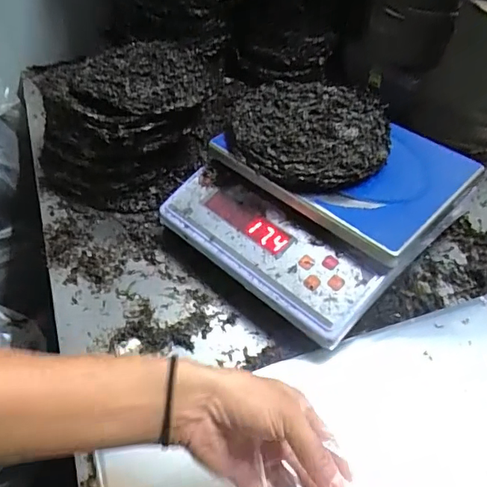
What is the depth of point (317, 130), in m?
0.58
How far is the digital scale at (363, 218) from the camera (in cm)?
59.0
